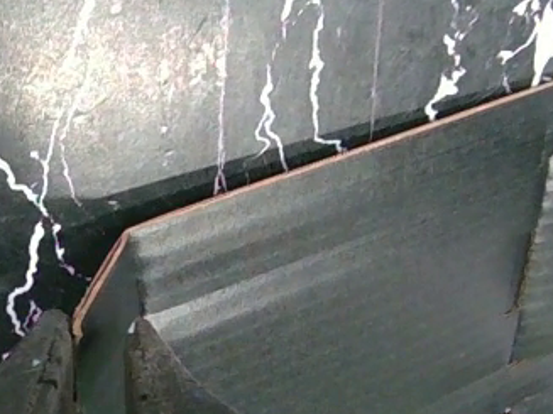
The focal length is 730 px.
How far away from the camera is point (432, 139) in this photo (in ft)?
0.665

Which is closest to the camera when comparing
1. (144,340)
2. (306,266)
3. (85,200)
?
(144,340)

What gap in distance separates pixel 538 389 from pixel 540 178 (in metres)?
0.095

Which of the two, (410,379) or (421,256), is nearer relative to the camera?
(421,256)

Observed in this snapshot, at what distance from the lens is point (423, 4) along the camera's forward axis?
18.2cm

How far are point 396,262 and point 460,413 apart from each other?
0.083m

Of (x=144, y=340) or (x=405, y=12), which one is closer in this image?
(x=144, y=340)

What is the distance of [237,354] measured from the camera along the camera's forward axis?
0.657 ft

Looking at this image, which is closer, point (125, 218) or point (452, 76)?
point (125, 218)

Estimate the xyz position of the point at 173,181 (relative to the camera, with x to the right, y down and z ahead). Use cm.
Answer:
(-2.4, -0.6, 16.8)

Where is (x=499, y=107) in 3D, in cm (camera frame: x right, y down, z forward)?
(5.6, -2.6, 21.0)

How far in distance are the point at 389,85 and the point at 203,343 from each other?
79 mm

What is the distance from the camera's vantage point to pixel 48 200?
0.154m

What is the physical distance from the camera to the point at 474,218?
22.7cm

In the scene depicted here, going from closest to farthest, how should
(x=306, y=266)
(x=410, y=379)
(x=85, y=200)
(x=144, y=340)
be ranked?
(x=144, y=340) → (x=85, y=200) → (x=306, y=266) → (x=410, y=379)

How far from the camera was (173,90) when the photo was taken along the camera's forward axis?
15.8 centimetres

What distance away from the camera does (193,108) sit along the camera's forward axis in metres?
0.163

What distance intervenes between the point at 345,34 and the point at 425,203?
59 millimetres

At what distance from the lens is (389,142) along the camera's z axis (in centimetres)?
19.6

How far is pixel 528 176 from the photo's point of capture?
0.754 ft

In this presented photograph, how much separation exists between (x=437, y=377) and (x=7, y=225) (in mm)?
158

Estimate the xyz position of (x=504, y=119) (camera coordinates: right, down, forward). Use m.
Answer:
(0.059, -0.023, 0.214)

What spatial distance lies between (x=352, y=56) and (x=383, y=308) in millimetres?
80
